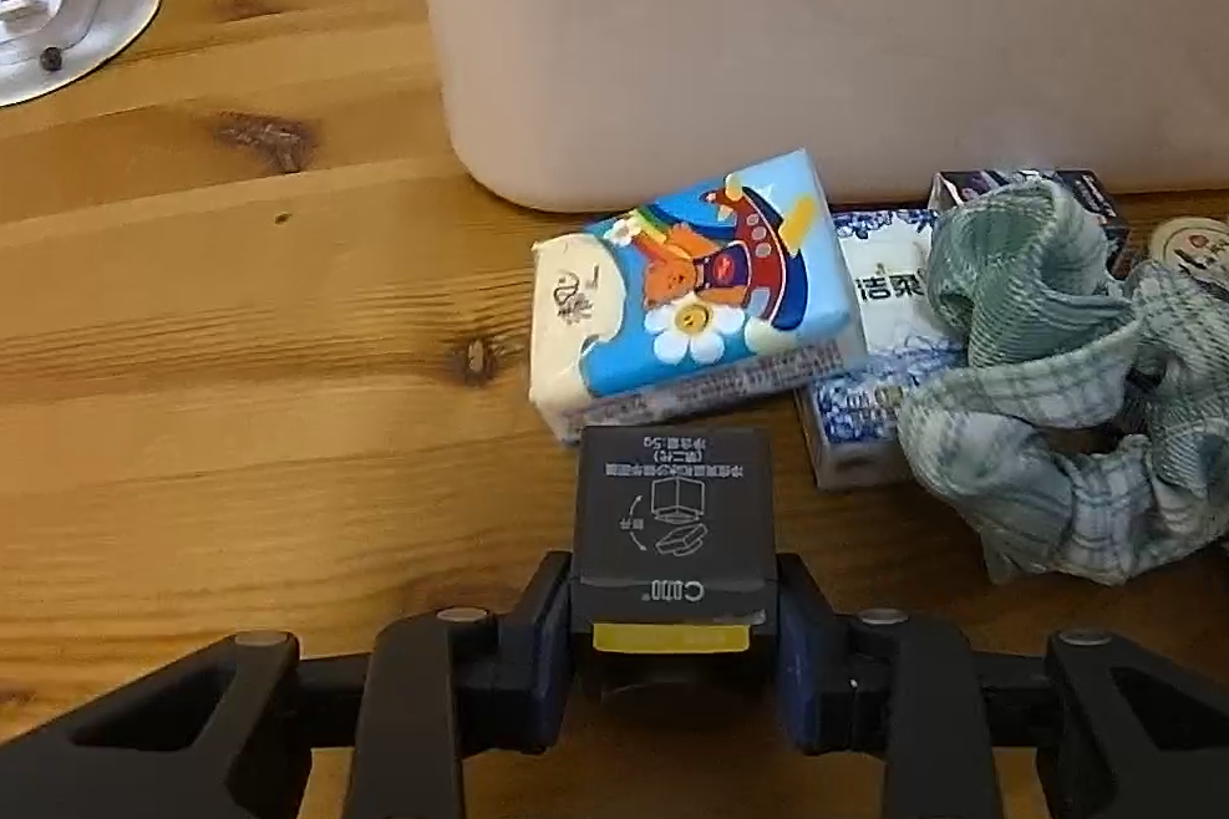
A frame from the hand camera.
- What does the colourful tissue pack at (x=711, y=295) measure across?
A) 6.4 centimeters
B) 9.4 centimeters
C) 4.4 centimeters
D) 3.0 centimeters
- A) 6.4 centimeters
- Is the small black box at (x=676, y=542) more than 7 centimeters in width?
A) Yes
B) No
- B) No
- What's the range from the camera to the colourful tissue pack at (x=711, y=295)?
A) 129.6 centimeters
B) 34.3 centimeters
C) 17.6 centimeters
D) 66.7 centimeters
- C) 17.6 centimeters
